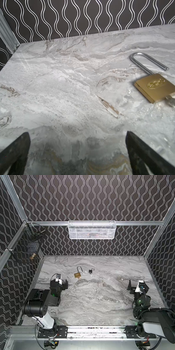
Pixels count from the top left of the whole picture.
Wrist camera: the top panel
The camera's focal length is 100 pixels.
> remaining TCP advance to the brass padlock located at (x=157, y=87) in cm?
8.7
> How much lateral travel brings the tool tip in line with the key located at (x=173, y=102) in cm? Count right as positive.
15.6
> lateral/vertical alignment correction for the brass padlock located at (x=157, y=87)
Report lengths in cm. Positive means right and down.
[14.2, -0.1]
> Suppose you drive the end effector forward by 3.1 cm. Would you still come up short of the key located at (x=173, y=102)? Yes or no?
yes
